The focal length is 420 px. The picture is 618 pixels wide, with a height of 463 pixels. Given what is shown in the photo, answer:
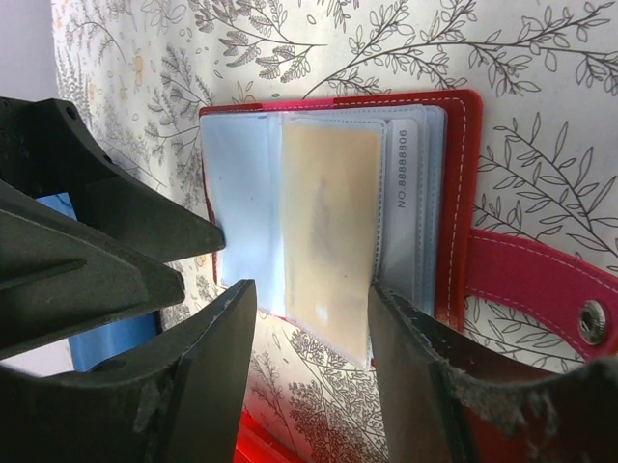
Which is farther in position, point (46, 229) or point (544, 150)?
point (46, 229)

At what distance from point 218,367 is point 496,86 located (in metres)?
0.105

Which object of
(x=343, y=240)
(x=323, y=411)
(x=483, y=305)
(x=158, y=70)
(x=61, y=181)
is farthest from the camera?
(x=158, y=70)

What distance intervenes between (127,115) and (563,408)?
346mm

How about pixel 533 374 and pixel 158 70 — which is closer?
pixel 533 374

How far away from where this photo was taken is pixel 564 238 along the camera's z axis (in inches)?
4.35

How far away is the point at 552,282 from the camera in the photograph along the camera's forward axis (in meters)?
0.112

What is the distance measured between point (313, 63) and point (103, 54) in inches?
10.00

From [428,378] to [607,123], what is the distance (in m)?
0.078

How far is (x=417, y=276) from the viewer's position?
0.456 ft

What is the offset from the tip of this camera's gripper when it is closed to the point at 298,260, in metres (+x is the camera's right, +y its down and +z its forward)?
(-0.005, -0.007, 0.032)

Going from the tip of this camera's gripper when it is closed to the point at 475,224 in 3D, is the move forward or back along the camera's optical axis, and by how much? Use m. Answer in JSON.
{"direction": "back", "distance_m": 0.020}

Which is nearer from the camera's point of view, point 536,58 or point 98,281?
point 536,58

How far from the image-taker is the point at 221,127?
20.8 centimetres

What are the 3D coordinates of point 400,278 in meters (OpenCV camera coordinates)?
(0.032, 0.016, 0.144)

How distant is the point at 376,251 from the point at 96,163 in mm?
164

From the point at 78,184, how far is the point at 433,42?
7.59 inches

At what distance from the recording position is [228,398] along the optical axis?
10.4 centimetres

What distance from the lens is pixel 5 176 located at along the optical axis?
191 mm

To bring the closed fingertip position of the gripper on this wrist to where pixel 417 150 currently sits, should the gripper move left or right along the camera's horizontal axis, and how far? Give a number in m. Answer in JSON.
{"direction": "right", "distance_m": 0.033}

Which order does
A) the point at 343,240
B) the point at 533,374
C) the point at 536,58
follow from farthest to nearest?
the point at 343,240 > the point at 536,58 > the point at 533,374

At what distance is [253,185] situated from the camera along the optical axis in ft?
0.656

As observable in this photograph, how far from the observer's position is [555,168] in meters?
0.109

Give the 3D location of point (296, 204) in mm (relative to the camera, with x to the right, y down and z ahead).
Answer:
(-5, -11, 174)

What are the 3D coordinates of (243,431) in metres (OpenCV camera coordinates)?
(-0.033, 0.102, 0.211)

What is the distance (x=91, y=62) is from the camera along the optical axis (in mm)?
369

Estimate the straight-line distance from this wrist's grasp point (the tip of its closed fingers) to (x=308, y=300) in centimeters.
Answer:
3.4
